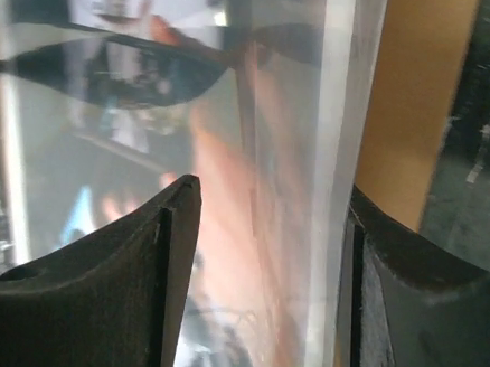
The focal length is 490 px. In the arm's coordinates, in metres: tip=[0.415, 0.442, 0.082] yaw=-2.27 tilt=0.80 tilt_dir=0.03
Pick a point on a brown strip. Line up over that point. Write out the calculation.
Brown strip: at (436, 24)
Where the gripper would land: (344, 136)
Gap right in the image ~ 0.033 m
Gap up in the image ~ 0.046 m
Image right, in the arm's axes = (cos(yaw), sin(yaw)) = (cos(-2.27), sin(-2.27)) = (-0.644, -0.765)
Image up, in the arm's axes = (-sin(yaw), cos(yaw)) = (0.765, -0.644)
Move = gap right * image right + gap up * image up = 0.033 * (-0.644, -0.765) + 0.046 * (0.765, -0.644) = (0.014, -0.055) m
Goal = tip + move = (0.415, 0.442) + (0.014, -0.055) = (0.429, 0.387) m
Distance to move = sqrt(0.014**2 + (-0.055)**2) = 0.057 m
Already lined up (within 0.02 m)? 0.057 >= 0.02, so no
